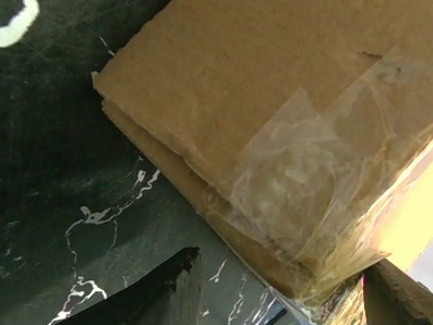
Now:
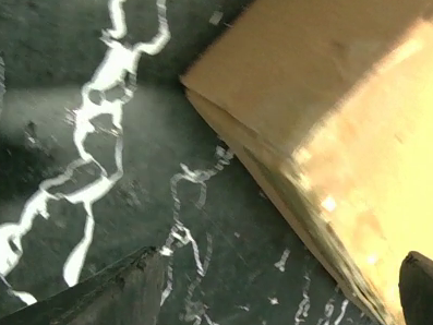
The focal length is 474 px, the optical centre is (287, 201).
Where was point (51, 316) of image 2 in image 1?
on the gripper
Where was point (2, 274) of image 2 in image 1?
out of view
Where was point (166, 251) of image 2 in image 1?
[63, 314]
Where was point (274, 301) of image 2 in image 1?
[205, 312]
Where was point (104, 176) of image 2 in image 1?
out of view
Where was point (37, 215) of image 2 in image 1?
out of view
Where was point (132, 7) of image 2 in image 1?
out of view
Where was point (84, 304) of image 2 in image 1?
on the gripper
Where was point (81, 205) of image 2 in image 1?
out of view
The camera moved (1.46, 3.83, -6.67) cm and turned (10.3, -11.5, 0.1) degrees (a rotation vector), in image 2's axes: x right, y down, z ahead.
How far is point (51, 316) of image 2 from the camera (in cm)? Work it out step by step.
Same point in image 1: it moves with the camera, so can't triangulate
Depth ≈ 9.0 cm
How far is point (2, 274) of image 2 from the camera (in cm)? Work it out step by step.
Same point in image 1: out of view, so can't triangulate
Depth ≈ 16.1 cm
